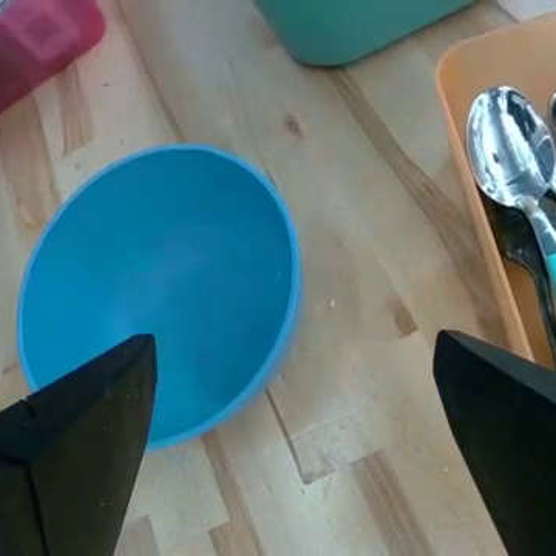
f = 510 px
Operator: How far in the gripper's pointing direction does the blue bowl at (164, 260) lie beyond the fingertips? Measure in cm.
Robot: 19.3
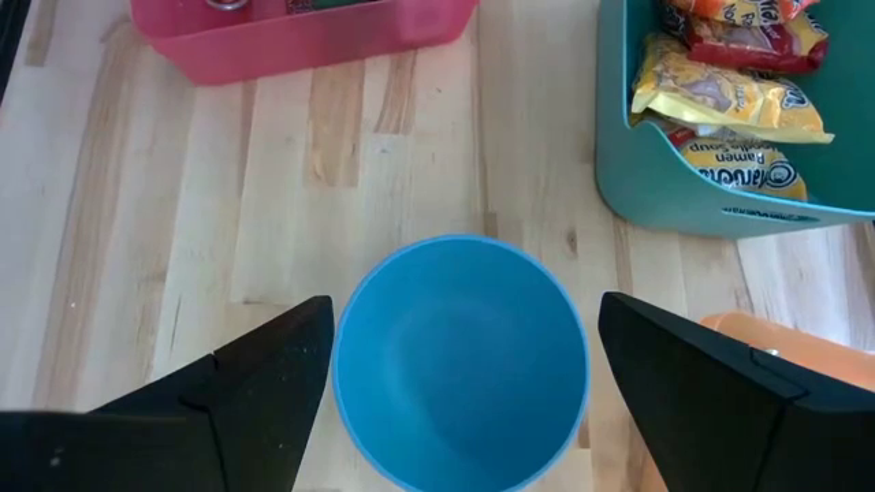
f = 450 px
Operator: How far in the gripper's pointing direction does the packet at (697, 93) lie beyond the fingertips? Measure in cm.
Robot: 23.3
